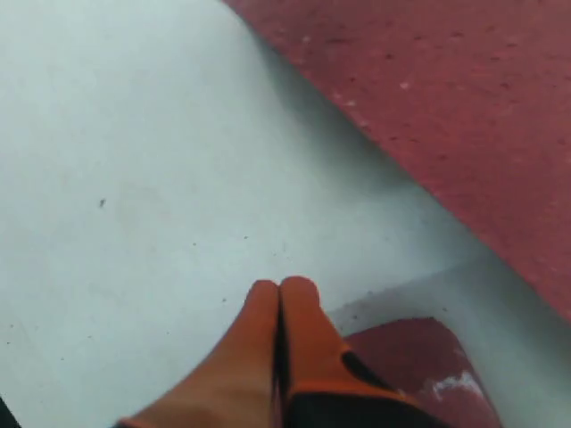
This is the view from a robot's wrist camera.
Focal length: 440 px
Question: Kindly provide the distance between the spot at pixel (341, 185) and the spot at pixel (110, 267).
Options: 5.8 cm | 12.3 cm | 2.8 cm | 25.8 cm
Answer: 12.3 cm

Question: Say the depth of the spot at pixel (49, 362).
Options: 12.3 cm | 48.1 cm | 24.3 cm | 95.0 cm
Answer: 24.3 cm

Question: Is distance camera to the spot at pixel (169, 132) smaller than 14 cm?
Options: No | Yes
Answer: No

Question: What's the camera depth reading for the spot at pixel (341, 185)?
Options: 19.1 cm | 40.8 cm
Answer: 19.1 cm

